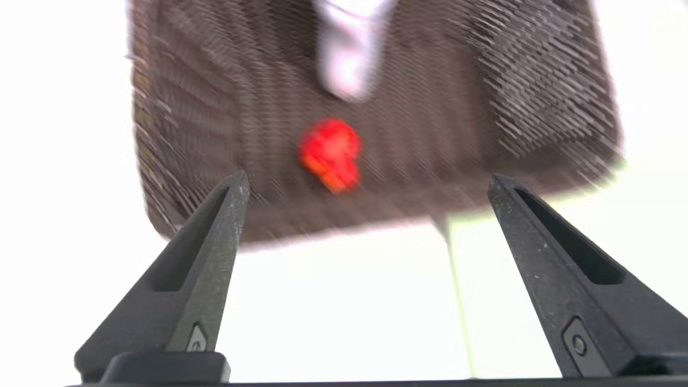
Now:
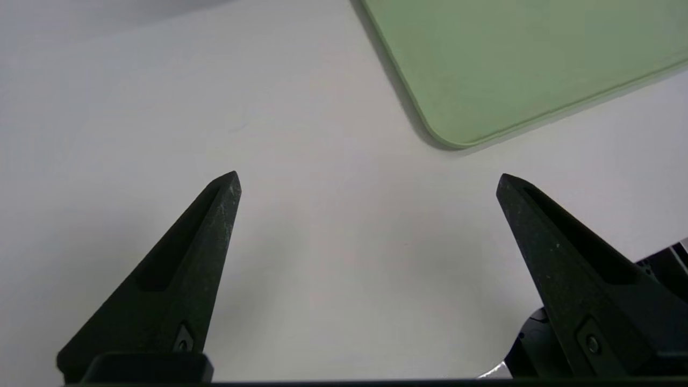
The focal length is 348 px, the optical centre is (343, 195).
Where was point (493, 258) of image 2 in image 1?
out of view
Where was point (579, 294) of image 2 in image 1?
on the gripper
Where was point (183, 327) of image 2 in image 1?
on the gripper
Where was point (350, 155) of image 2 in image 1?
out of view
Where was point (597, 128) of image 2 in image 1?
out of view
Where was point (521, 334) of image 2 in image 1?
out of view
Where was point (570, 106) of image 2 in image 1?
out of view
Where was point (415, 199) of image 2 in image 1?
out of view
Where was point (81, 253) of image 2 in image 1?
out of view
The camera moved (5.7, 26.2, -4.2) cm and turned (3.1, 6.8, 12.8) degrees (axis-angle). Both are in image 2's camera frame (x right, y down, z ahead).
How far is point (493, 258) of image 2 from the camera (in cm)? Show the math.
In image 1: out of view, so can't triangulate
Depth ≈ 28.3 cm
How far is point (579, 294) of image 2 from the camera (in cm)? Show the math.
In image 1: it moves with the camera, so can't triangulate
Depth ≈ 8.1 cm
